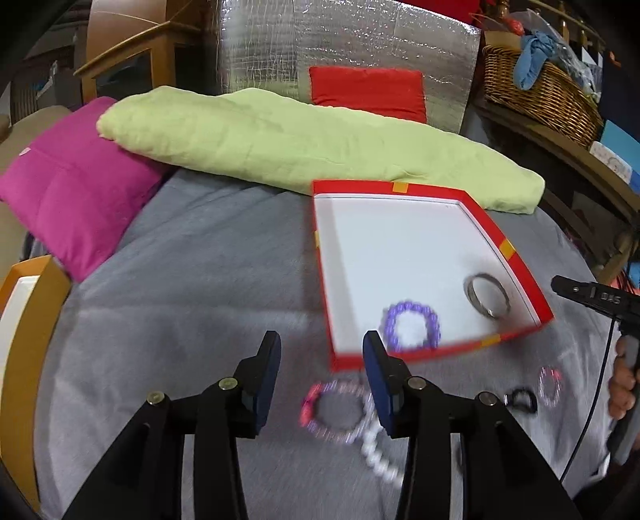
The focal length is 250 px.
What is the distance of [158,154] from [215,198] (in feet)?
0.39

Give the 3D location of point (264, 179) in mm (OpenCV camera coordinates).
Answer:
(-80, -137, 330)

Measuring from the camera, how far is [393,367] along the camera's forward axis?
0.09m

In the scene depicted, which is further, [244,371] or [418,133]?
[418,133]

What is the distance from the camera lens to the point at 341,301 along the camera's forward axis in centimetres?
22.2

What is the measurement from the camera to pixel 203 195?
1.111ft

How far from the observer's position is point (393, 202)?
348 millimetres

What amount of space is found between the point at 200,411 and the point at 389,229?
11.32 inches

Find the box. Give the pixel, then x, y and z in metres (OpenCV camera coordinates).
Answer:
(520, 264), at (0.262, -0.013, 0.241)

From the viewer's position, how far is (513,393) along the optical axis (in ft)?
0.51

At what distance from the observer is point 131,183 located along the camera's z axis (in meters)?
0.28

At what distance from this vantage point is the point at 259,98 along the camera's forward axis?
0.46 meters

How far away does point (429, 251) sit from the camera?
0.28 meters

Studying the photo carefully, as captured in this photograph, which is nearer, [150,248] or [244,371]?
[244,371]

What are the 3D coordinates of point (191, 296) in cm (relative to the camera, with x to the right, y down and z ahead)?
(-12.7, 2.1, 21.9)

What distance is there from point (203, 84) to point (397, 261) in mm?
936

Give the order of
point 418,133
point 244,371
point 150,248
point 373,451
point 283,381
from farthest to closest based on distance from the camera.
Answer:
point 418,133 > point 150,248 > point 283,381 > point 373,451 > point 244,371

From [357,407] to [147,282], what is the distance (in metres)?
0.24
